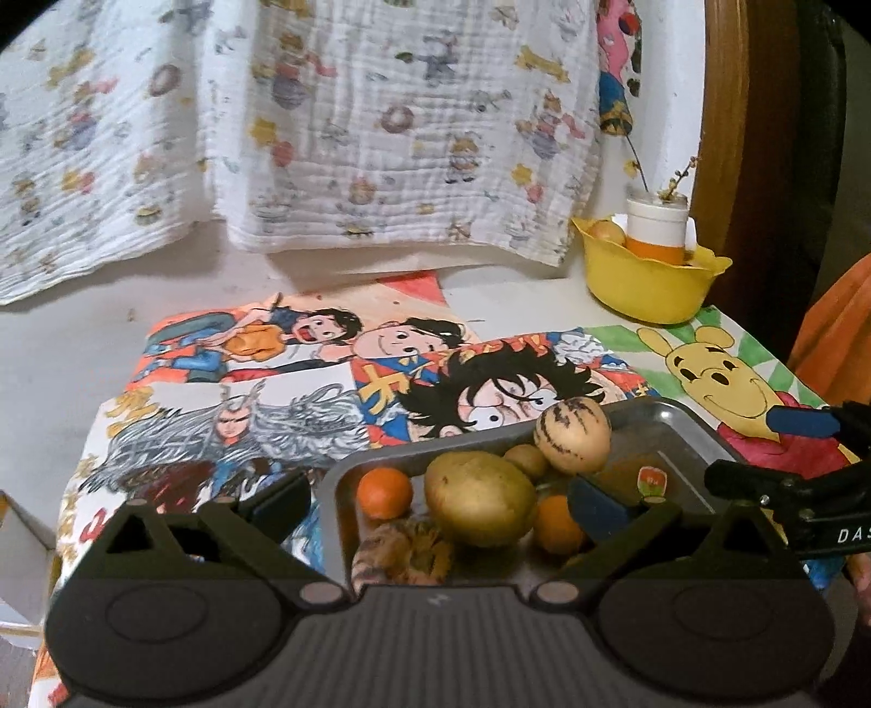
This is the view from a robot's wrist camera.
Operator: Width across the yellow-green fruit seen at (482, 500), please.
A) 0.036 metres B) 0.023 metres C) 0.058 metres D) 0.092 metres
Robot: C) 0.058 metres
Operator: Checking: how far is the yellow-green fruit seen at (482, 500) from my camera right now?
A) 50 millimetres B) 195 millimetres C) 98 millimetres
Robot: B) 195 millimetres
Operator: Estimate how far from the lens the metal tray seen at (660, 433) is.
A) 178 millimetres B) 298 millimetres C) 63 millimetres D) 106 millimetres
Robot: B) 298 millimetres
